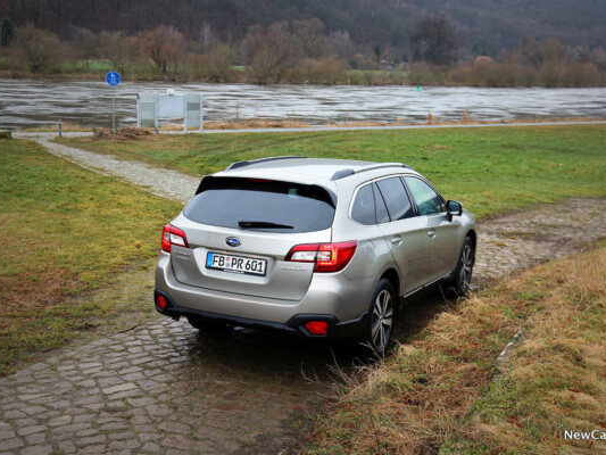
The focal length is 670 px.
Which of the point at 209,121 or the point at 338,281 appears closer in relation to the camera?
the point at 338,281

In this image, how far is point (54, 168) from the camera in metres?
17.9

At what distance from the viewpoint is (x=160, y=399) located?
4914 mm

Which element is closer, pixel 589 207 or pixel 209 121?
pixel 589 207

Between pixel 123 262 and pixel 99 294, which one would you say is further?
pixel 123 262

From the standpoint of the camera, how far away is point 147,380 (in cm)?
531

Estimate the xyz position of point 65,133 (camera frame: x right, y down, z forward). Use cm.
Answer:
(-1030, -407, 2903)

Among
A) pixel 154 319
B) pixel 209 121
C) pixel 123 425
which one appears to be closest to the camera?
pixel 123 425

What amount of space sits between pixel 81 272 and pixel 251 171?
148 inches

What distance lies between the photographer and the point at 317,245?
5.12m

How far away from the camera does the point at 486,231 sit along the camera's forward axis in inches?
493

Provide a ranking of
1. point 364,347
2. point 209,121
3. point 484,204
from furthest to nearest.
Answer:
1. point 209,121
2. point 484,204
3. point 364,347

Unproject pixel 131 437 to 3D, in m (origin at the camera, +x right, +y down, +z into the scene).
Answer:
(-1.10, 1.35, 4.29)

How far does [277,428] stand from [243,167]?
8.52 feet

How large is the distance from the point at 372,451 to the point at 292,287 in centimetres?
153

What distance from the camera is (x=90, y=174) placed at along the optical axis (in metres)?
17.2

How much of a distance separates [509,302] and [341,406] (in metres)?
3.09

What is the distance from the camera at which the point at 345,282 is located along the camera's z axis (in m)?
5.16

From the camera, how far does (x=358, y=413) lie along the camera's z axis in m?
4.56

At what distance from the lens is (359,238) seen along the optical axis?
539 centimetres

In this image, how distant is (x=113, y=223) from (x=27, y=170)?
23.8ft

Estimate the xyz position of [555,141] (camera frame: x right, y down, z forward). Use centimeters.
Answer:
(1217, -414, 3195)

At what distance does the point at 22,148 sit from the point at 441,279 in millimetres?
19106
